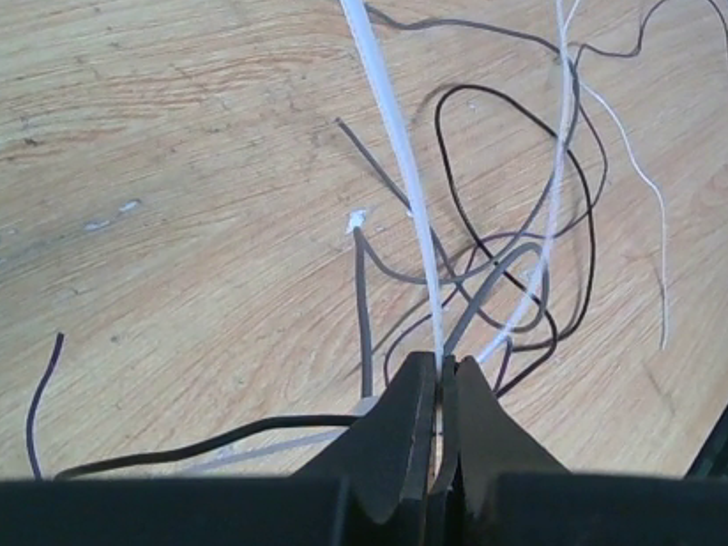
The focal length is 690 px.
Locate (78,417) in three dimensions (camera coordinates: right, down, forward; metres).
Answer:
(-0.103, 0.053, 0.260)

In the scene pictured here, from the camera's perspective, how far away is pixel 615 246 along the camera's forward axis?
1.467 ft

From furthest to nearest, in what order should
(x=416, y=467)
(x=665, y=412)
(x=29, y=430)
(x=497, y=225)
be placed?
(x=665, y=412) → (x=497, y=225) → (x=29, y=430) → (x=416, y=467)

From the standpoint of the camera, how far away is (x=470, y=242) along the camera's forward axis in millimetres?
382

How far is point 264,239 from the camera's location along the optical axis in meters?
0.318

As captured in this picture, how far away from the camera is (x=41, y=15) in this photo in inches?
11.70

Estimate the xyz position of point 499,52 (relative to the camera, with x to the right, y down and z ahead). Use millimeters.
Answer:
(87, -142, 441)

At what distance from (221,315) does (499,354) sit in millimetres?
153

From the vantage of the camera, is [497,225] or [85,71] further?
[497,225]

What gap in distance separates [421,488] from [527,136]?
1.267ft

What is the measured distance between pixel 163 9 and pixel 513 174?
0.690 feet

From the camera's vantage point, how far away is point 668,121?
0.525 metres

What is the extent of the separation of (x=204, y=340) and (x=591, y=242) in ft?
0.854

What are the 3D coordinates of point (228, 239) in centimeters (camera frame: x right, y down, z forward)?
(-5.8, -1.4, 30.9)

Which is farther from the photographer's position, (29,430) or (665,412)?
(665,412)

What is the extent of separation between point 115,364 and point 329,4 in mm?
222

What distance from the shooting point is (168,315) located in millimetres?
287

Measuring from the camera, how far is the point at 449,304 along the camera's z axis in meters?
0.362

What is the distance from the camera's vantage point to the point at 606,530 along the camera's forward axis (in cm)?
3.1

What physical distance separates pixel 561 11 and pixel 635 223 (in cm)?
16.2

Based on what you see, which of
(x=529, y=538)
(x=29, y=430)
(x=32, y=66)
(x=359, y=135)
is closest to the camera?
(x=529, y=538)

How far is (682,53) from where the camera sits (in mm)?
568

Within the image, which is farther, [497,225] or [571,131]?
[571,131]
